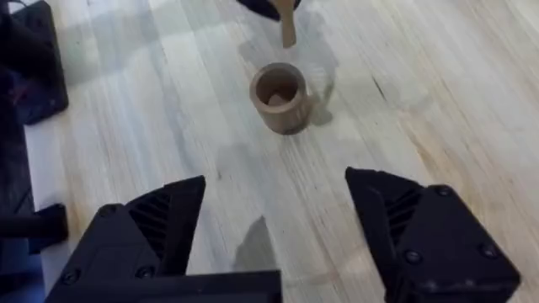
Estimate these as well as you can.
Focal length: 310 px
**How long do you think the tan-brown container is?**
7.9 centimetres

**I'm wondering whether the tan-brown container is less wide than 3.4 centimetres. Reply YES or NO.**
NO

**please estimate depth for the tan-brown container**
32.8 centimetres

